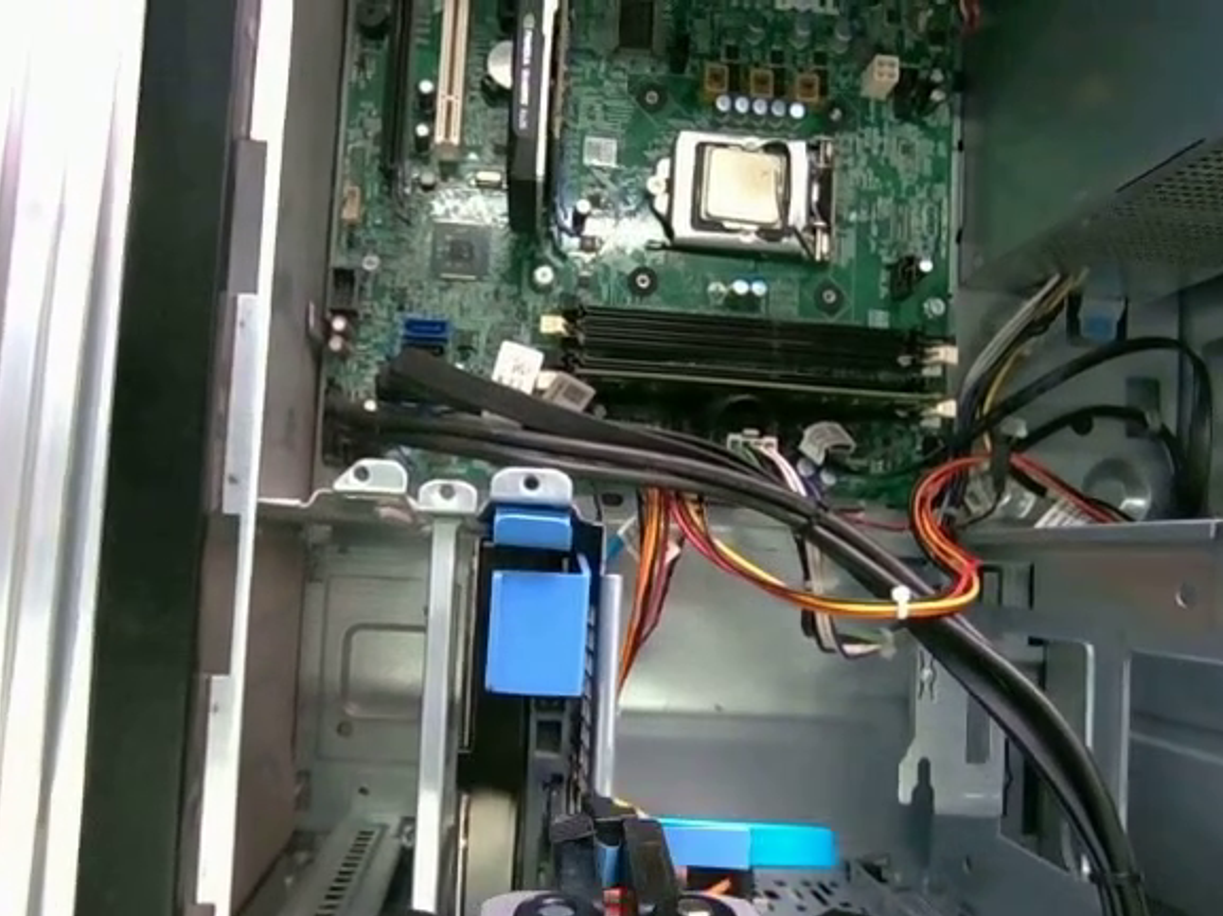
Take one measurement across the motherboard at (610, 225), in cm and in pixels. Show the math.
True span ≈ 24.6 cm
Endpoints: (333, 214), (952, 239)
Span in pixels = √((952 − 333)² + (239 − 214)²) = 620 px
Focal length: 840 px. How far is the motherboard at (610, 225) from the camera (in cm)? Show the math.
Distance = focal length × true span / span in pixels = 840 × 24.6 / 620 = 33.3 cm
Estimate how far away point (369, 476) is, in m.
0.176
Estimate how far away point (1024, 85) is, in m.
0.307
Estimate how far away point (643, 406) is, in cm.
30.7
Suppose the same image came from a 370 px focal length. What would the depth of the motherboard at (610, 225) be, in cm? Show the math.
Distance = focal length × true span / span in pixels = 370 × 24.6 / 620 = 14.7 cm
